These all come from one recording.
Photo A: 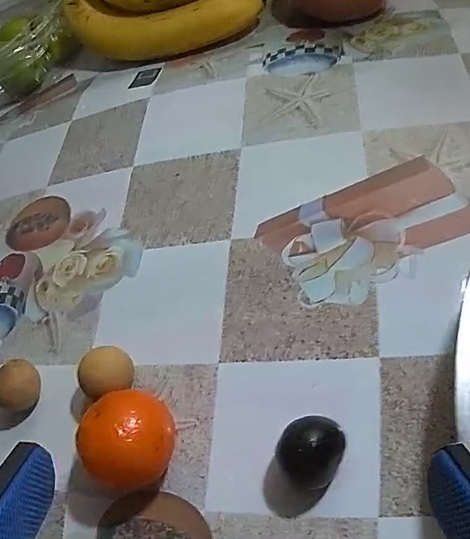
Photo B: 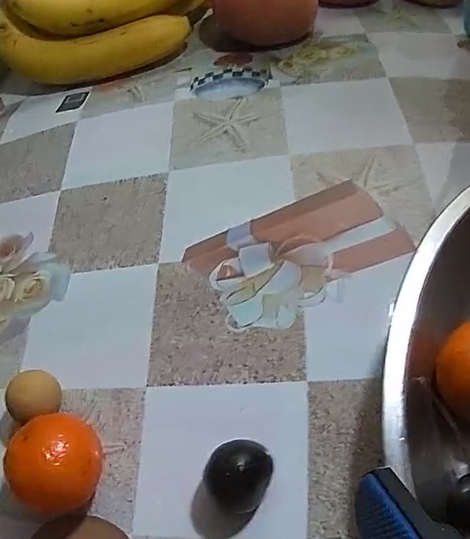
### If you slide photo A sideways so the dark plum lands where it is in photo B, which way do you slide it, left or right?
Left.

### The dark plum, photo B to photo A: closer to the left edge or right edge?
Right edge.

